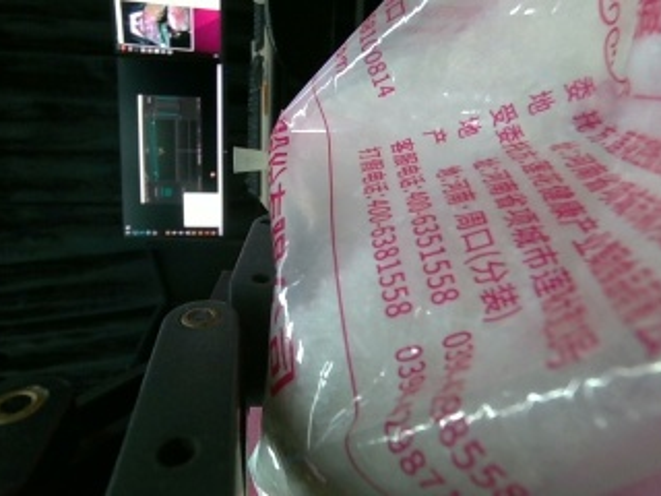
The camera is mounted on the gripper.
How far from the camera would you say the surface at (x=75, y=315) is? The surface at (x=75, y=315) sits about 3022 mm away.
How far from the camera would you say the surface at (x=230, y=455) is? The surface at (x=230, y=455) sits about 55 mm away.
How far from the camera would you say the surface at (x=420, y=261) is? The surface at (x=420, y=261) sits about 85 mm away.
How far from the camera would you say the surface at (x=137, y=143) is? The surface at (x=137, y=143) sits about 2247 mm away.
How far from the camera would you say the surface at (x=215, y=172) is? The surface at (x=215, y=172) sits about 2309 mm away.
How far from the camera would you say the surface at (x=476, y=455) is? The surface at (x=476, y=455) sits about 60 mm away.
